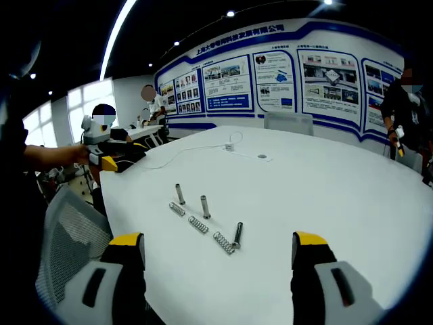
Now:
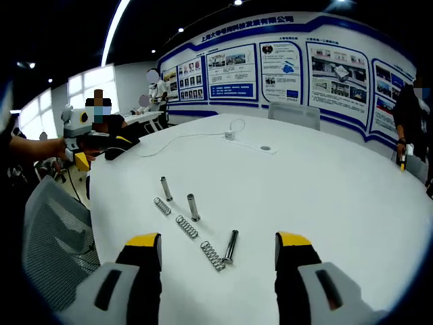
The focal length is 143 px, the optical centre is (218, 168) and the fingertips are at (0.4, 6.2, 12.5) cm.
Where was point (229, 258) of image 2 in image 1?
[237, 243]
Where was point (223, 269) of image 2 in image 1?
[233, 252]
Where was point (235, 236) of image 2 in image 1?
[240, 227]
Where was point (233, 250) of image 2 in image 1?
[239, 237]
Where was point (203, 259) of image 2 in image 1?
[215, 247]
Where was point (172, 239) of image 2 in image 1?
[185, 236]
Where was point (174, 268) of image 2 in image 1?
[189, 259]
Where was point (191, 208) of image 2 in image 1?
[203, 208]
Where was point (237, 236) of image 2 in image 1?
[242, 227]
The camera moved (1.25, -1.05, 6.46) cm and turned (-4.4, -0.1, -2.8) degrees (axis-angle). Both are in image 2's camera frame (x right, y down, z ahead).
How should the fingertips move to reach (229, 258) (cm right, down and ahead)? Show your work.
Match in image 1: (237, 243)
Lens distortion: too large to triangulate
Estimated depth ≈ 17.1 cm
Right of the camera ≈ 1.4 cm
Down from the camera ≈ 12.7 cm
From the fingertips = (right, down, depth) − fingertips = (1.4, 12.7, 17.1) − (0.4, 6.2, 12.5) = (1.0, 6.5, 4.6) cm
Between the fingers? no
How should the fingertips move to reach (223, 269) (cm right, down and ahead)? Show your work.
Match in image 1: (233, 252)
Lens distortion: too large to triangulate
Estimated depth ≈ 16.7 cm
Right of the camera ≈ 0.7 cm
Down from the camera ≈ 14.3 cm
From the fingertips = (right, down, depth) − fingertips = (0.7, 14.3, 16.7) − (0.4, 6.2, 12.5) = (0.3, 8.1, 4.2) cm
Between the fingers? no
